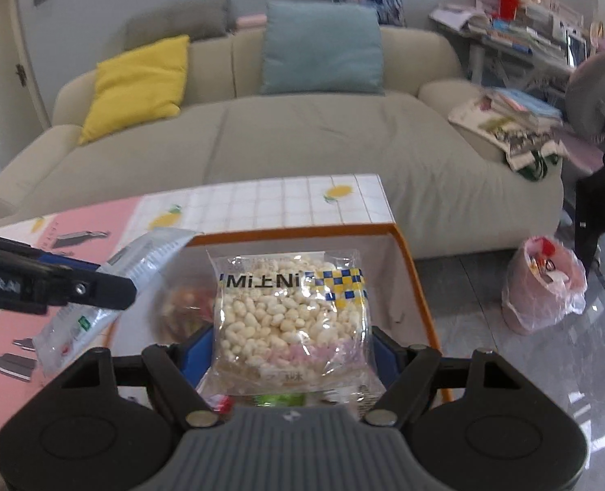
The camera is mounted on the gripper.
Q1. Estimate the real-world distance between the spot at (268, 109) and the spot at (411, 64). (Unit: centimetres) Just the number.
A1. 65.9

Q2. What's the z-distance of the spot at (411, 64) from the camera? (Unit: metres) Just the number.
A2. 1.037

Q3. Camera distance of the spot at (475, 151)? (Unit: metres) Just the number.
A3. 0.709

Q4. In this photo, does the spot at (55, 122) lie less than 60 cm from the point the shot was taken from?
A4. nope

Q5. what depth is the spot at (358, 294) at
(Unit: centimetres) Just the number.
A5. 13.9

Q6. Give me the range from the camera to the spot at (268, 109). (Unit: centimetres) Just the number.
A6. 88.1

